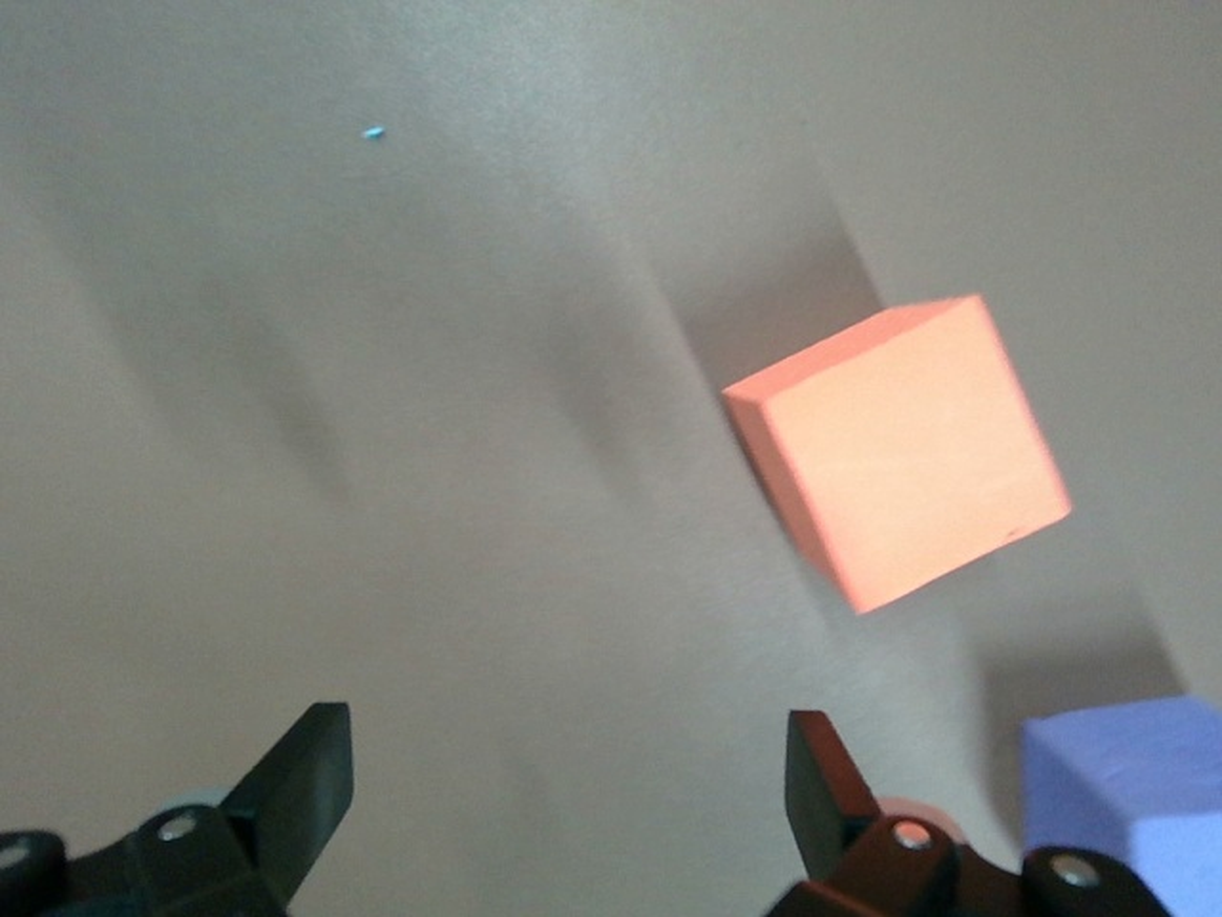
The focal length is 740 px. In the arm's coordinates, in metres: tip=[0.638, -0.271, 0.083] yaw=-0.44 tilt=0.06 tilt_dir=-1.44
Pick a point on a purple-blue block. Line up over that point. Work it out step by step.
Purple-blue block: pixel (1121, 782)
Where the gripper would land: (578, 614)
Gap right in the image ≈ 0.162 m
Gap up in the image ≈ -0.043 m
Image right, in the arm's axes = (cos(yaw), sin(yaw)) = (cos(-0.44), sin(-0.44)) = (0.905, -0.426)
Image up, in the arm's axes = (-sin(yaw), cos(yaw)) = (0.426, 0.905)
Move = gap right · image right + gap up · image up = 0.162 · (0.905, -0.426) + (-0.043) · (0.426, 0.905) = (0.128, -0.108) m
New position = tip + move = (0.638, -0.271) + (0.128, -0.108) = (0.766, -0.379) m
Distance to move = √(0.128² + (-0.108)²) = 0.167 m
Lined up to begin with (within 0.02 m)? 0.167 ≥ 0.02, so no
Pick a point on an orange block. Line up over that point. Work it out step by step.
Orange block: pixel (892, 438)
Where the gripper would land: (578, 614)
Gap right in the image ≈ 0.084 m
Gap up in the image ≈ 0.063 m
Image right, in the arm's axes = (cos(yaw), sin(yaw)) = (cos(-0.44), sin(-0.44)) = (0.905, -0.426)
Image up, in the arm's axes = (-sin(yaw), cos(yaw)) = (0.426, 0.905)
Move = gap right · image right + gap up · image up = 0.084 · (0.905, -0.426) + 0.063 · (0.426, 0.905) = (0.103, 0.021) m
New position = tip + move = (0.638, -0.271) + (0.103, 0.021) = (0.741, -0.250) m
Distance to move = √(0.103² + 0.021²) = 0.105 m
Lined up to begin with (within 0.02 m)? 0.105 ≥ 0.02, so no
